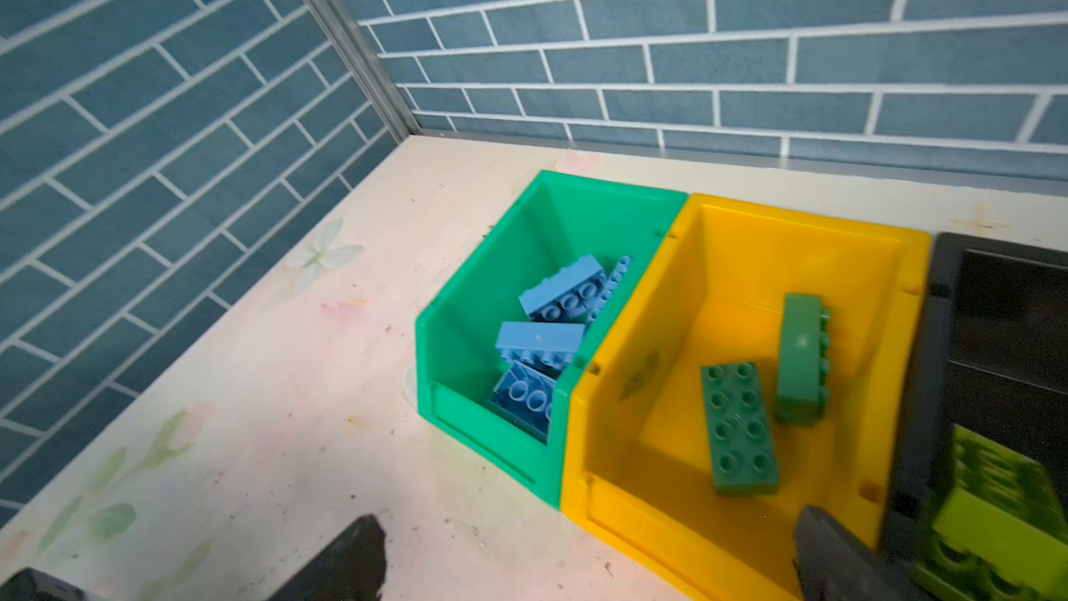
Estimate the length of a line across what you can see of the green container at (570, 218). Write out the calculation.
True span ≈ 18.2 cm
Edge pixels: (473, 448), (585, 178)
Span in the image = √((585 − 473)² + (448 − 178)²) = 292 px
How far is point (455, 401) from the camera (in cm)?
26.1
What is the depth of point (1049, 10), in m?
0.244
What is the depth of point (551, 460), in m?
0.213
